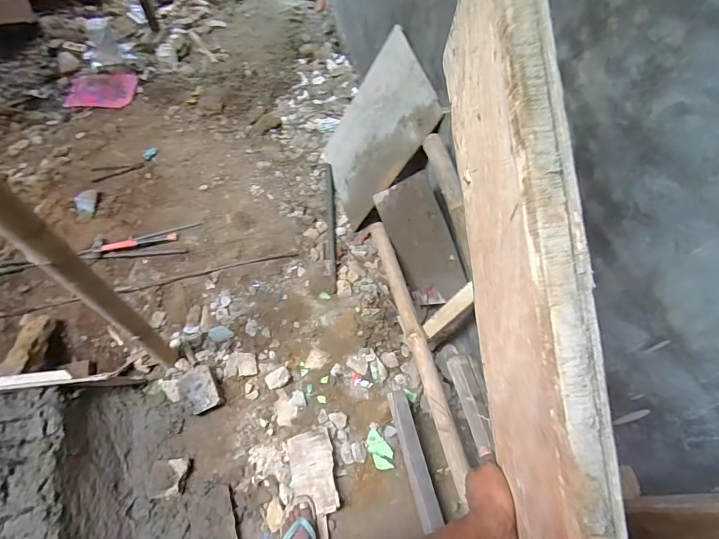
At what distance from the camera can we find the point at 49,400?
1.25 m

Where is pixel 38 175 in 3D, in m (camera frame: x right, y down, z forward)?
(-1.449, -0.423, 1.874)

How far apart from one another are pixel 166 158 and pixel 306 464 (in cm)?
149.8

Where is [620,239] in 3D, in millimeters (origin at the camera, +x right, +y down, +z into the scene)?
(469, -54, 748)

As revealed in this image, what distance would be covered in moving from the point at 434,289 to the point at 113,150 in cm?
163.9

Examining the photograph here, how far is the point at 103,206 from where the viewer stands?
176.6 cm

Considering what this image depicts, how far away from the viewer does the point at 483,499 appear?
49.5 centimetres

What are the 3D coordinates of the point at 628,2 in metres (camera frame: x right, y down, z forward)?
(0.419, -0.417, 0.648)

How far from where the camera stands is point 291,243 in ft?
5.76

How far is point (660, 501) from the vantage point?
744mm

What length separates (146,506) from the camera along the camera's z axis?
4.323ft

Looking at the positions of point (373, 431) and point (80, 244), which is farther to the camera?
point (80, 244)

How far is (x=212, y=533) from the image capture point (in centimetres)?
124.8

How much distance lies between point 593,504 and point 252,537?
1.30 metres

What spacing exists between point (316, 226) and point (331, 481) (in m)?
0.99

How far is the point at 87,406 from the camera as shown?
4.407ft

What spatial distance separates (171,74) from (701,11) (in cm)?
242.8

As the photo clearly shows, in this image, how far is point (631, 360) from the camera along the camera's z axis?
0.78m

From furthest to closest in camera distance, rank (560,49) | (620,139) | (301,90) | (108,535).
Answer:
(301,90)
(108,535)
(560,49)
(620,139)

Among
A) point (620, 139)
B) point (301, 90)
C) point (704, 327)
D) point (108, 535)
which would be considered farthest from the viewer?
point (301, 90)

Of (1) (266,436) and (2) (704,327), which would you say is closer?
(2) (704,327)

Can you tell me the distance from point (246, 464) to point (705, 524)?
1.20 m

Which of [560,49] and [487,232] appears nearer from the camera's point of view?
[487,232]
